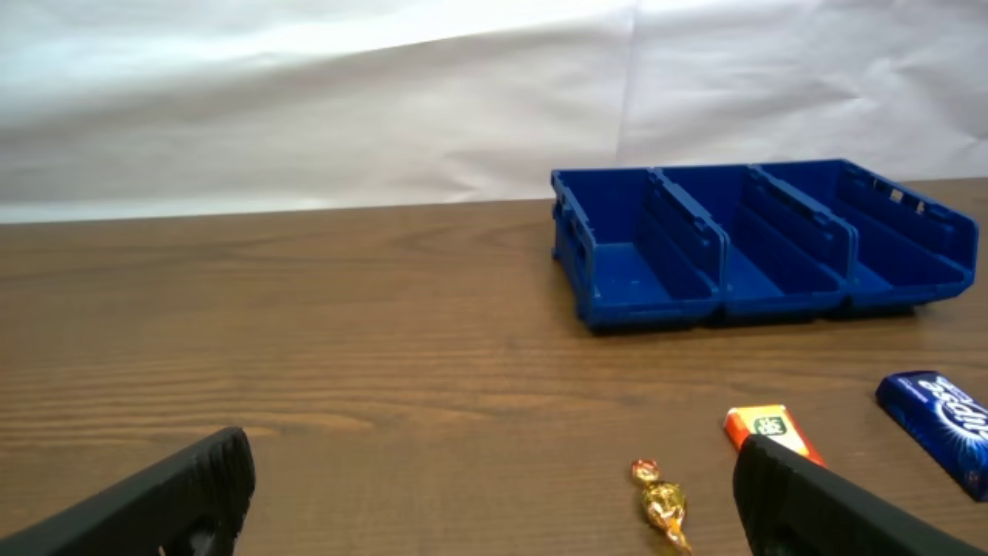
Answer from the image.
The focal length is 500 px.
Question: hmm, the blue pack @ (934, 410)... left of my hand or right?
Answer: Relative to the end effector, the blue pack @ (934, 410) falls on the right.

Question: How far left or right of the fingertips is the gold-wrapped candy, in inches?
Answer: To line the gripper up with the gold-wrapped candy, it needs to move 3.4 inches right.

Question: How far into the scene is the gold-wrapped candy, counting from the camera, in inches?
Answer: In this image, the depth of the gold-wrapped candy is roughly 10.1 inches.

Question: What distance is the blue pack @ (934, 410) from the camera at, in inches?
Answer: The range from the camera to the blue pack @ (934, 410) is 11.3 inches.

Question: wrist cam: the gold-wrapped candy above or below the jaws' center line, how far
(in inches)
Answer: To bring the jaws onto the gold-wrapped candy vertically in the wrist view, the gripper should travel 5.6 inches down.

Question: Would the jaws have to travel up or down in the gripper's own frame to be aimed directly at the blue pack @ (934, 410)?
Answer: In the end effector's frame, the vertical direction toward the blue pack @ (934, 410) is down.

